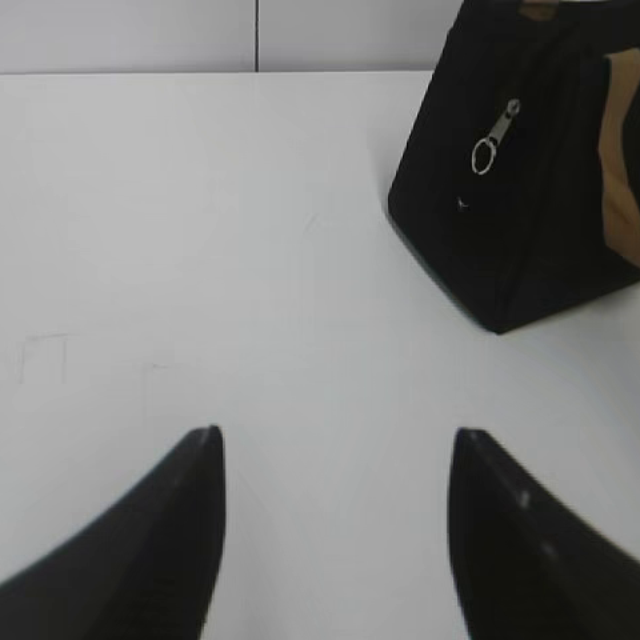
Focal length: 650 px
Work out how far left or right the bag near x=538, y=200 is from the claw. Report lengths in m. 0.115 m to the right
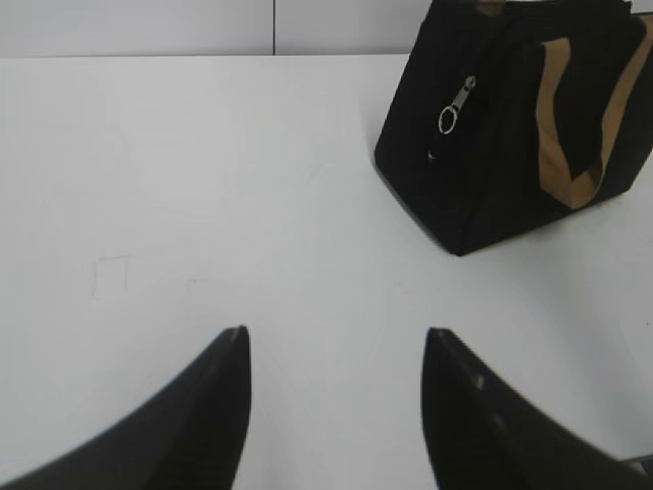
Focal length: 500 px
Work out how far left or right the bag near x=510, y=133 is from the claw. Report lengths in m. 0.125 m to the right
